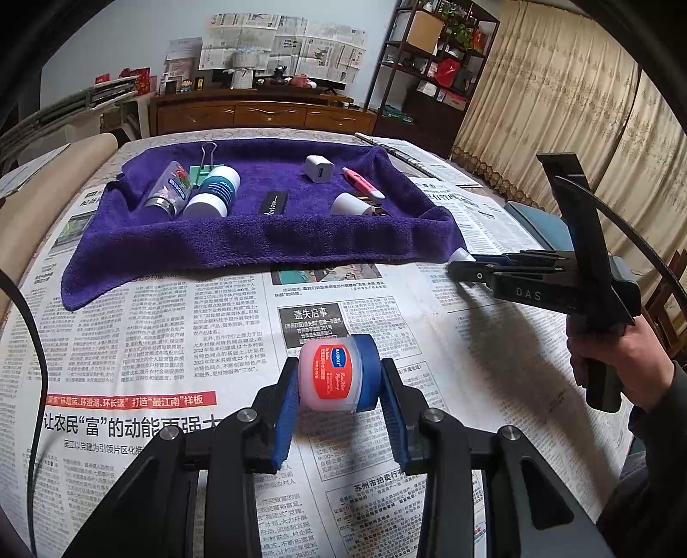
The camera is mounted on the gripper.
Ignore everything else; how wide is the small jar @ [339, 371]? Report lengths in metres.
0.034

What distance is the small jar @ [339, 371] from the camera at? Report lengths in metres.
0.103

